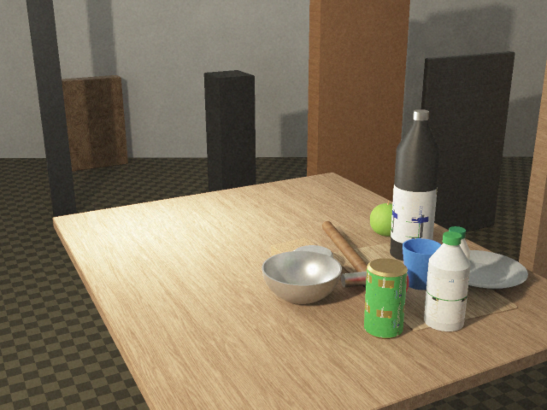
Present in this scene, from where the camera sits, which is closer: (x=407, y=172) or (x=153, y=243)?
(x=407, y=172)

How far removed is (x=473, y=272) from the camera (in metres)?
1.32

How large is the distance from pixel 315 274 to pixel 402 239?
0.21m

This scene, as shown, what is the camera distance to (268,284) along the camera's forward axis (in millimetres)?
1198

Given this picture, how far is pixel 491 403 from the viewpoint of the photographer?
1974 mm

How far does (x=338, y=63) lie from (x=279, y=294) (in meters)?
1.45

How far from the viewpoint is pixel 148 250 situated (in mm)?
1442

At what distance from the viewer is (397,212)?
1.36m

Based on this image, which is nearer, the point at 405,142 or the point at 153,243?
the point at 405,142

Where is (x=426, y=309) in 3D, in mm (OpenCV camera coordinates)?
(264, 181, 1137)

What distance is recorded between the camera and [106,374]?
2120 mm

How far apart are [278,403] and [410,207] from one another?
0.56 m

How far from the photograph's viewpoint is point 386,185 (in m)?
2.73

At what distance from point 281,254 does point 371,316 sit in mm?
254

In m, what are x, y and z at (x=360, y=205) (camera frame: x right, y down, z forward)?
(0.225, 0.001, 1.707)

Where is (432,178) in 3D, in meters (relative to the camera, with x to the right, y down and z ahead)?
(0.318, -0.054, 1.319)

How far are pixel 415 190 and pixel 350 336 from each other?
0.36m

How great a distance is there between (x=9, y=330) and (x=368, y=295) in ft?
5.67

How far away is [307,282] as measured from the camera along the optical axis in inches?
50.38

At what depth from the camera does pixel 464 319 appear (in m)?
1.16
